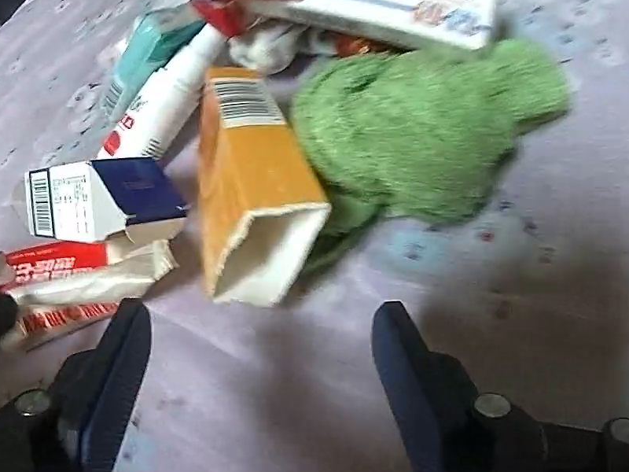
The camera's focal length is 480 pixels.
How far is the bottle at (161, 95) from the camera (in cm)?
25.3
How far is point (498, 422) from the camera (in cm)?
6.8
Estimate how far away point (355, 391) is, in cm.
14.6
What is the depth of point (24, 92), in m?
0.440
